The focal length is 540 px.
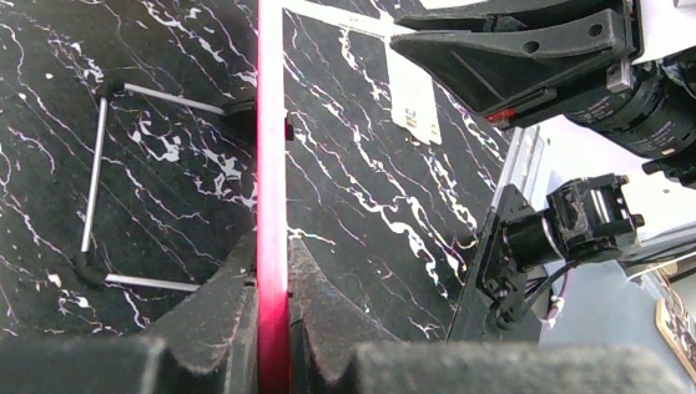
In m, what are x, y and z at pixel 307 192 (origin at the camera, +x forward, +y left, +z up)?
(0.493, 0.038, 0.004)

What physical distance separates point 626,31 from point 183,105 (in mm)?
309

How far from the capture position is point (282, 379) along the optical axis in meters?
0.103

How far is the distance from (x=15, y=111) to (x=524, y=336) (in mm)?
575

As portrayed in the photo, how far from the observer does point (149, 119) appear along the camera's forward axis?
39.9 centimetres

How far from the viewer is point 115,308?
1.086 ft

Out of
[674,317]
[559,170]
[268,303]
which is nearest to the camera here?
[268,303]

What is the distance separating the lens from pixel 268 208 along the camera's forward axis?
0.112m

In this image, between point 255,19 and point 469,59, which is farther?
point 255,19

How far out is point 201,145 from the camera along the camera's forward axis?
42.7 centimetres

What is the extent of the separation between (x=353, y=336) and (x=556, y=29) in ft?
0.938

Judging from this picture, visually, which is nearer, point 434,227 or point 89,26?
point 89,26

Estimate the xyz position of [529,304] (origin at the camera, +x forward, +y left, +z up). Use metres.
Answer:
(0.670, -0.211, -0.127)

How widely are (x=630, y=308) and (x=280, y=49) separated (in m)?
0.914

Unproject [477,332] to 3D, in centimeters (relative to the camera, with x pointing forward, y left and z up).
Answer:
(59.8, -13.5, -14.4)

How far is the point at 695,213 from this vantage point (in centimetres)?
57.9

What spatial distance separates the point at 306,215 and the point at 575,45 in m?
0.258

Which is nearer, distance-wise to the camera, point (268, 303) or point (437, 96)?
point (268, 303)

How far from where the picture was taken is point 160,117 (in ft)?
1.337

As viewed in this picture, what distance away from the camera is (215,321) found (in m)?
0.083

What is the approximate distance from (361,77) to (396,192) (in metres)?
0.141

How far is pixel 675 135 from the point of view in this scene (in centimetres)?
38.3

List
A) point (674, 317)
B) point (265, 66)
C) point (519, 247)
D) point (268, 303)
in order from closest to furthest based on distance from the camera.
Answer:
point (268, 303)
point (265, 66)
point (519, 247)
point (674, 317)
